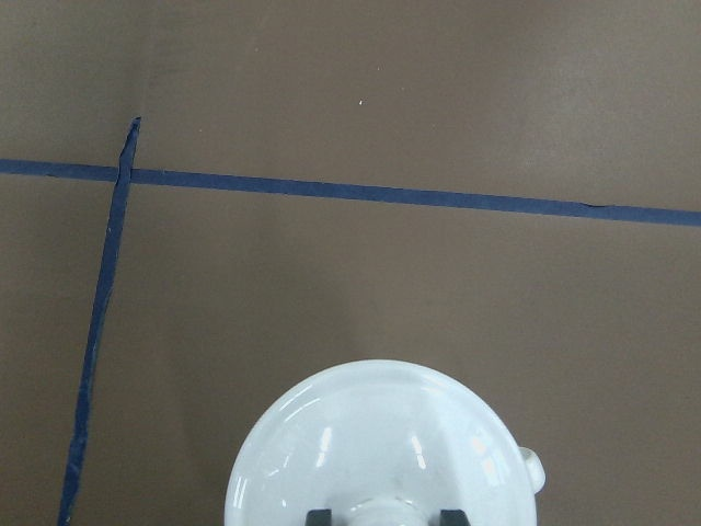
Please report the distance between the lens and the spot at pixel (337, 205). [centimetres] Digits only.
32.4
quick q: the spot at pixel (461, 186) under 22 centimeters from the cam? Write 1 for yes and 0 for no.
0
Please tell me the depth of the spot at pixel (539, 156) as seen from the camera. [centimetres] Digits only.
32.8
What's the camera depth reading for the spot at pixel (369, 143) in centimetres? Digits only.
33.0
